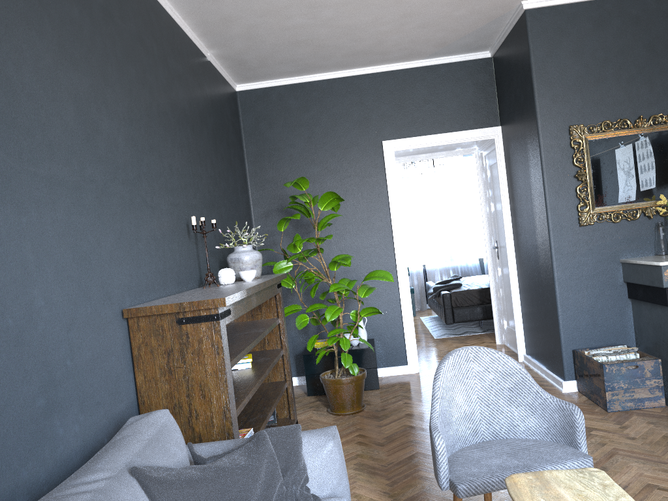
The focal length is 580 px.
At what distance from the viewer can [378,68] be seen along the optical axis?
5588 mm

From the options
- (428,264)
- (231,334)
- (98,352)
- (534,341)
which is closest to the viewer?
(98,352)

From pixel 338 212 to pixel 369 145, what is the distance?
717 millimetres

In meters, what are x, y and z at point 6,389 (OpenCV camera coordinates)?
(-0.96, 0.38, 1.69)

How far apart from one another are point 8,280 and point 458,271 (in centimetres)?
895

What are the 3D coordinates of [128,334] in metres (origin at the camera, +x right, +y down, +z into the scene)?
(-0.91, 0.33, 2.57)

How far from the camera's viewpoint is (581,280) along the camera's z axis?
14.6 feet

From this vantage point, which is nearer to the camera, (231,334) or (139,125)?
(139,125)

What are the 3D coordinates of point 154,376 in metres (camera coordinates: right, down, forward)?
(-0.79, 0.51, 2.53)

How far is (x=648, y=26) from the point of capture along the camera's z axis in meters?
4.36

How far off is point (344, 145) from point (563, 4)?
2.22m

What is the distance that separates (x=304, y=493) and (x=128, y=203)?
155 cm

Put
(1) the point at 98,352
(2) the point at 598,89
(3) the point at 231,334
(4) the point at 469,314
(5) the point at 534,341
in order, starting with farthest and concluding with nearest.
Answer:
(4) the point at 469,314 → (5) the point at 534,341 → (2) the point at 598,89 → (3) the point at 231,334 → (1) the point at 98,352

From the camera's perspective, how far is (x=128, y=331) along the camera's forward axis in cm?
257

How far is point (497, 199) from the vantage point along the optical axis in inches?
242

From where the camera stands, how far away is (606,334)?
445 centimetres

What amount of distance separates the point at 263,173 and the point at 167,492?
4.32m

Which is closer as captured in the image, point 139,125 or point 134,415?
point 134,415

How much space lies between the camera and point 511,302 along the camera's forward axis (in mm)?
6062

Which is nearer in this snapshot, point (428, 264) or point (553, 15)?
point (553, 15)

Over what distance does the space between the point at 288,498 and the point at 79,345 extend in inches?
37.1

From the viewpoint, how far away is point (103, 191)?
2482 millimetres

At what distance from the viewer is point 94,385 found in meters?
2.21
